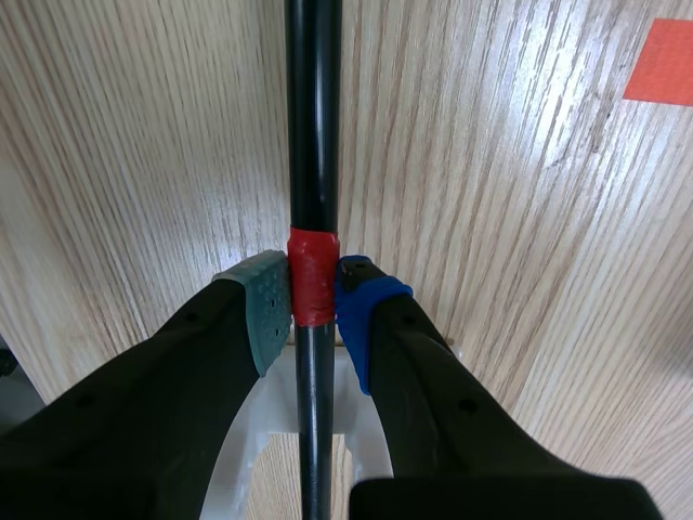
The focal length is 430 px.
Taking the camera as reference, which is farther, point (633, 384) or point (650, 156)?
point (633, 384)

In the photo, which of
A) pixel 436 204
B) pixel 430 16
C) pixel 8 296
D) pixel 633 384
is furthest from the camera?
pixel 633 384

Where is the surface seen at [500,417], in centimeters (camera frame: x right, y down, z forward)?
(2.1, 2.3, 6.1)

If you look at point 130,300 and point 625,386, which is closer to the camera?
point 130,300

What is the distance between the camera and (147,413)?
0.064 m

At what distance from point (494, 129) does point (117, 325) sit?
0.148m

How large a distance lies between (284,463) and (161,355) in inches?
6.79

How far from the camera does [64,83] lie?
0.108 m

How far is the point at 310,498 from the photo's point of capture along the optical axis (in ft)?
0.488

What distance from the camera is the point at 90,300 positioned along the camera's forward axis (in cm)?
15.2

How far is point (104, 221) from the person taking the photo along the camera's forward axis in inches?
5.22

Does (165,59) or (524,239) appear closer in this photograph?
(165,59)

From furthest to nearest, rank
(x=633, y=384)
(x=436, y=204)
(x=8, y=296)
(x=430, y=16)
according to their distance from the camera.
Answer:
(x=633, y=384)
(x=8, y=296)
(x=436, y=204)
(x=430, y=16)

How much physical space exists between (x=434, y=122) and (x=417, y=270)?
0.050 m

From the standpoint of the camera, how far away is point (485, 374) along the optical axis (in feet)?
0.576

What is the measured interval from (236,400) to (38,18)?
3.99 inches

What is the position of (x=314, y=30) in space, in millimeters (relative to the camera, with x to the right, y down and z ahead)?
(-8, -45, 83)

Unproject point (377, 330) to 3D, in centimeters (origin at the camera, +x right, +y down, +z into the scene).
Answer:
(0.5, 1.5, 9.0)

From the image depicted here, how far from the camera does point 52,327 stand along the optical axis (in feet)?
0.525

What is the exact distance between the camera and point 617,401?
18.6 cm

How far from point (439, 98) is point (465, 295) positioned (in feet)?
0.230

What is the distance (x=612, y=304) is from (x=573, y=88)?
8.4 centimetres

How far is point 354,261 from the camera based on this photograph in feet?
0.363
